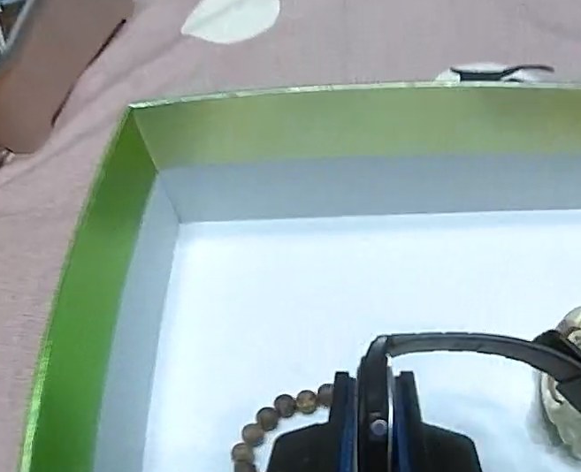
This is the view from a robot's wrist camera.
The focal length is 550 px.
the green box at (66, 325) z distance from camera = 15 cm
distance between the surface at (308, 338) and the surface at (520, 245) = 10 cm
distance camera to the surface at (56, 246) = 26 cm
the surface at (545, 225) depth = 22 cm
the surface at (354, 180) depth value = 22 cm
